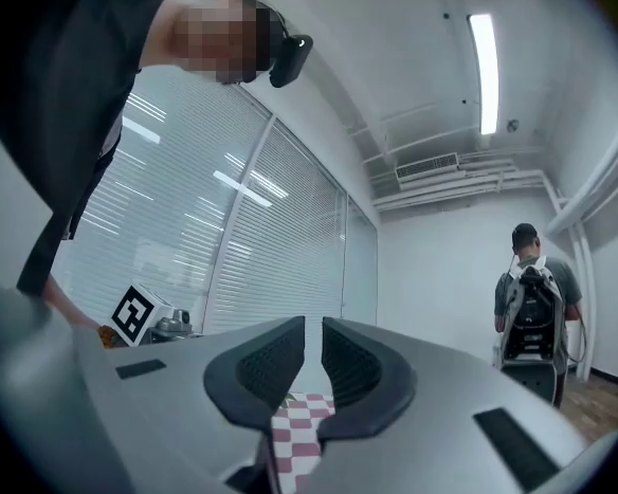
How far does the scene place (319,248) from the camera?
1230mm

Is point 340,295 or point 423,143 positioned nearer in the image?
point 340,295

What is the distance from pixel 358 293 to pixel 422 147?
2.378 metres

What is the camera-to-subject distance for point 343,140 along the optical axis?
1.900 m

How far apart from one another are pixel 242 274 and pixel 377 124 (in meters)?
2.467

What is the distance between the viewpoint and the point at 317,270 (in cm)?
118.5

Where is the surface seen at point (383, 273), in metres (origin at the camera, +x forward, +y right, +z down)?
(2.453, 1.220, 0.441)

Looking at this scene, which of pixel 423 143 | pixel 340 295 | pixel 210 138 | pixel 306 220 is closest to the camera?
pixel 210 138

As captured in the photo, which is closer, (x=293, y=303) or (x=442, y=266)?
(x=293, y=303)

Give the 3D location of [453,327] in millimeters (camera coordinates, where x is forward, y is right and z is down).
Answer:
(1578, 1946, 1120)

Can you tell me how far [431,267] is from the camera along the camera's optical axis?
2.028m

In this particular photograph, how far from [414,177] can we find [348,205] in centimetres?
119.9

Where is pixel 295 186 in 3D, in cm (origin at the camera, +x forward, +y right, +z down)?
(109.2, -9.7, -42.9)

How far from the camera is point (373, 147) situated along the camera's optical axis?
7.242 feet

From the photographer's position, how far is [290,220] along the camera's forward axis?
1.020 meters

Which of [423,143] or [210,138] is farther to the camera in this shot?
[423,143]

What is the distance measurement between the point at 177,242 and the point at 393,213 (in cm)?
308.0

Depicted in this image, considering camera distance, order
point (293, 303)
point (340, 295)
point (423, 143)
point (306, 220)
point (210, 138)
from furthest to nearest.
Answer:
1. point (423, 143)
2. point (340, 295)
3. point (306, 220)
4. point (293, 303)
5. point (210, 138)

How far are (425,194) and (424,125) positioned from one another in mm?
1021

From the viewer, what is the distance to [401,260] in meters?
2.341

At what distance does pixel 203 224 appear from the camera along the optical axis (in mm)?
614

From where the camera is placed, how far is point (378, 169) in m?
2.505

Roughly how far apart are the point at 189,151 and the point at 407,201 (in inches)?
106.78
